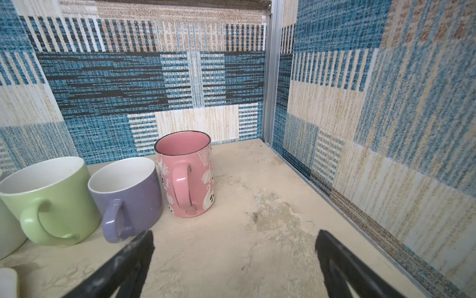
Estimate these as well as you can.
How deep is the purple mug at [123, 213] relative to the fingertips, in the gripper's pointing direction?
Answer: About 0.100 metres, forward only.
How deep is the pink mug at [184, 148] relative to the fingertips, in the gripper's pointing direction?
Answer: About 0.211 metres, forward only.
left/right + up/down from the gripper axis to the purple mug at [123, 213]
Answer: It's 0.146 metres left and 0.085 metres down in the gripper's frame.
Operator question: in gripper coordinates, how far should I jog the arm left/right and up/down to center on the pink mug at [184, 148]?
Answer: To center the pink mug at [184, 148] on the tool axis, the gripper moves 0.090 metres left and 0.053 metres down.
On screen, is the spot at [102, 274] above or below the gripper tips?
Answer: The spot at [102, 274] appears below the gripper tips in the picture.
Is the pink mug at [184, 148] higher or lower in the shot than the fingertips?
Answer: The pink mug at [184, 148] is higher in the shot.
